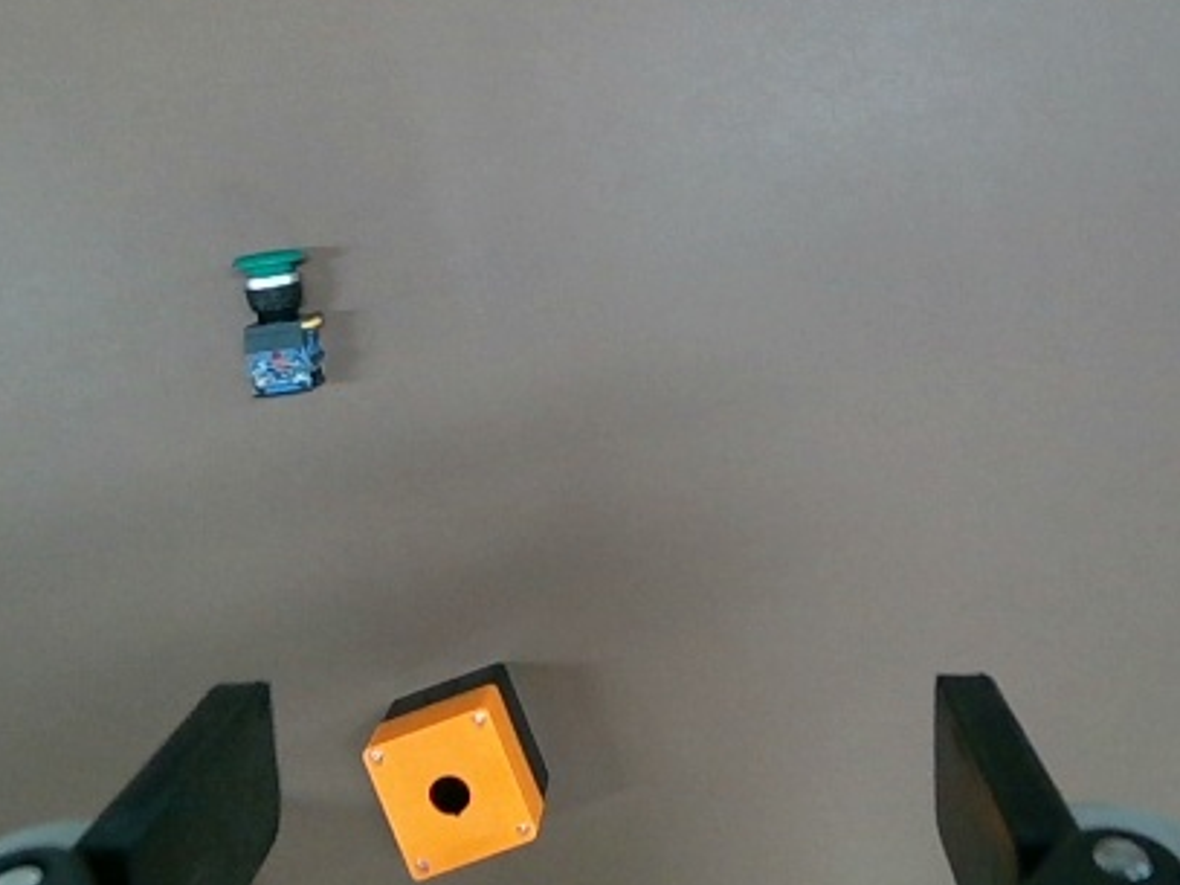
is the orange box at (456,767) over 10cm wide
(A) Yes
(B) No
(B)

